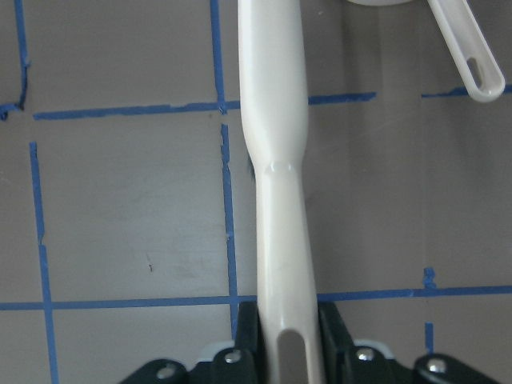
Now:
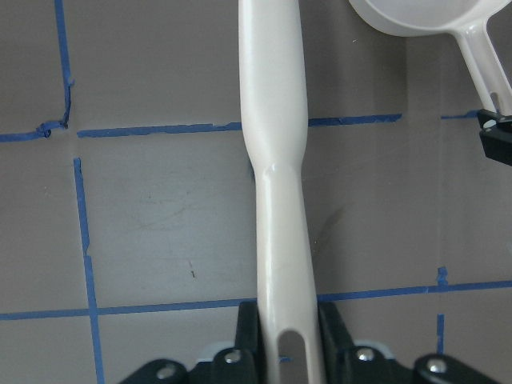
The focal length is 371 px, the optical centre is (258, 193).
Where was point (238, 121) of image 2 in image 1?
[198, 102]
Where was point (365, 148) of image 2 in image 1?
[336, 130]
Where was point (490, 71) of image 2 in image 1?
[467, 34]
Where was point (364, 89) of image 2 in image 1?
[333, 65]
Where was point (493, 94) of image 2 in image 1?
[470, 60]
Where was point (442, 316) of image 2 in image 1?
[430, 324]
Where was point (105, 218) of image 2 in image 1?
[60, 205]
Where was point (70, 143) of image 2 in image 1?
[26, 127]
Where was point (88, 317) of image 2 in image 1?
[42, 311]
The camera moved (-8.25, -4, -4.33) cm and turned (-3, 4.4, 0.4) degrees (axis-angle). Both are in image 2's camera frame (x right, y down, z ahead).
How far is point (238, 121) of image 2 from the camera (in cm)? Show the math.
Same point in image 1: (198, 102)
Lens distortion: small
Without the rotation = (198, 102) rotated by (3, -4.4, -0.4) degrees = (167, 80)
Parallax in x = 167 − 238 = -71 px
Pixels from centre = 167 − 258 = -91 px
Depth = (focal length × move right − pixels from centre × move ahead) ÷ parallax = (371 × (-8.25) − (-91) × (-4.33)) ÷ (-71) = (-3060.75 − 394.03) ÷ (-71) = -3454.78 ÷ (-71) = 48.7 cm
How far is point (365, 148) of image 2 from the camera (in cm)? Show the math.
Same point in image 1: (336, 130)
Lens distortion: small
Without the rotation = (336, 130) rotated by (3, -4.4, -0.4) degrees = (307, 110)
Parallax in x = 307 − 365 = -58 px
Pixels from centre = 307 − 258 = 49 px
Depth = (focal length × move right − pixels from centre × move ahead) ÷ parallax = (371 × (-8.25) − 49 × (-4.33)) ÷ (-58) = (-3060.75 − (-212.17)) ÷ (-58) = -2848.58 ÷ (-58) = 49.1 cm
